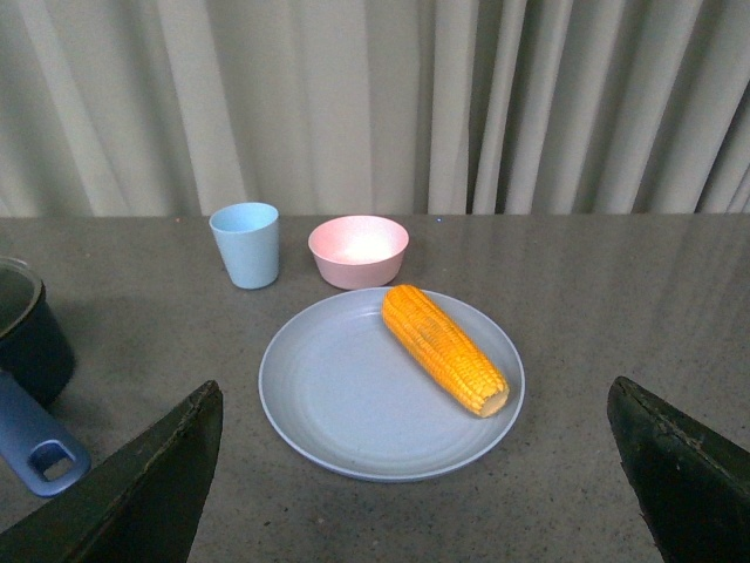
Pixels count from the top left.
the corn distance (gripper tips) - 30.9 centimetres
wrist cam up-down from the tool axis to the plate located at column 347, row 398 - 21.7 centimetres down
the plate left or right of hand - left
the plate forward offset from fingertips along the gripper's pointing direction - 22.7 centimetres
